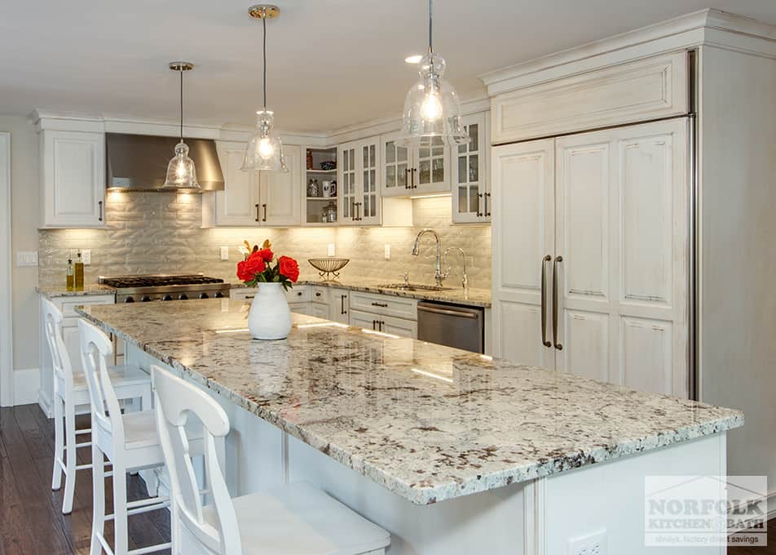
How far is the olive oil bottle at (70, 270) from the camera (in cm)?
545.7
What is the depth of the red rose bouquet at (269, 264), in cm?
268.6
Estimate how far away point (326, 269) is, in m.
6.316
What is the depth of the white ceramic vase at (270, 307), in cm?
270.3
